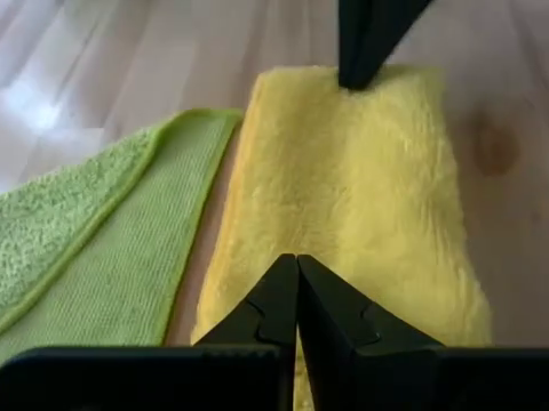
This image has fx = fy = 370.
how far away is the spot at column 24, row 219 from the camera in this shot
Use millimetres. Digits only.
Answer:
183
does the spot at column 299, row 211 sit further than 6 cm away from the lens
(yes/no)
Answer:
yes
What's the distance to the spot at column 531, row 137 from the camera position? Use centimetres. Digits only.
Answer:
15.4
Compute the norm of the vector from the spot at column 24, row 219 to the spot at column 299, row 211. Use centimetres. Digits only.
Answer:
14.2
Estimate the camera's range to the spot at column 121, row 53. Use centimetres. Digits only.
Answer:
24.7
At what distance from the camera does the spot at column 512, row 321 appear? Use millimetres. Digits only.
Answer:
118
